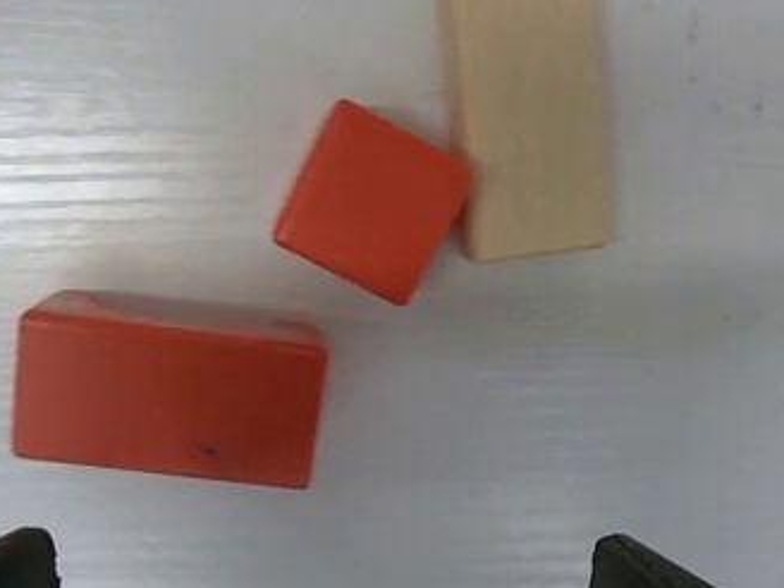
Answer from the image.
### Moving the red-orange cube located at x=130, y=381 which way, left or right, would make it more off-centre in the picture?
left

### Pushing it toward the image centre, which direction does the pale tan block located at x=517, y=10 go: right or left?
left

### Which way should the gripper drift, right or left, to steer clear of the red-orange cube located at x=130, y=381?
right

### If you kept only the pixel columns with index below width / 2, would the pale tan block located at x=517, y=10 still be visible?
no

### Discarding the one that sits lower in the picture, which of the red-orange cube located at x=130, y=381 or the red block located at x=374, y=201 is kept?
the red block

